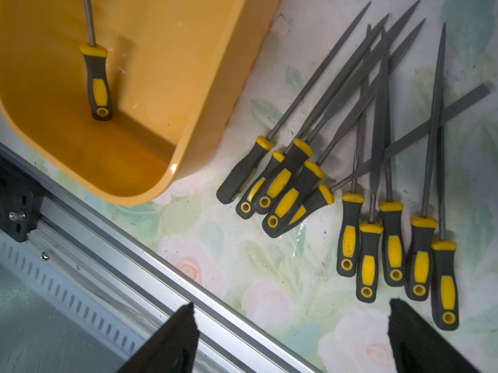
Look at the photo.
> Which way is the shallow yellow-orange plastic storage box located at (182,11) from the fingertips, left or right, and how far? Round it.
left by 0.08 meters
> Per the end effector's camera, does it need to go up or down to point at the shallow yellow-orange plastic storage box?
up
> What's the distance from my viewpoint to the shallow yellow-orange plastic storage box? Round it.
0.19 meters
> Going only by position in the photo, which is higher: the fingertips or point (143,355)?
the fingertips
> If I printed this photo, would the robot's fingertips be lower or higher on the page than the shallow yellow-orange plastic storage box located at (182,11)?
lower
